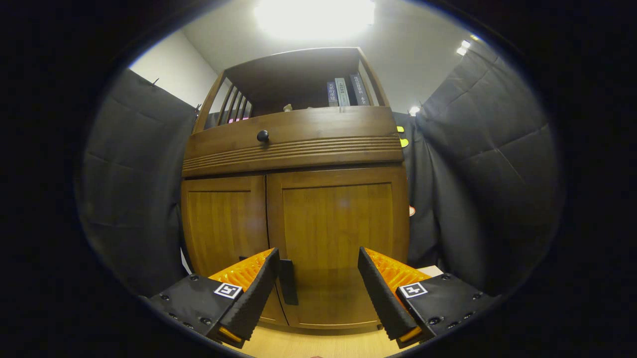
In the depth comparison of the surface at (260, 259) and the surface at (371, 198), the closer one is the surface at (260, 259).
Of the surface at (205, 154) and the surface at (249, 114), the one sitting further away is the surface at (249, 114).
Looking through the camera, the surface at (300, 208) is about 11.3 in away.
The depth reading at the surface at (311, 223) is 11.1 in.
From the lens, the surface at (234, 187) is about 12.1 in away.
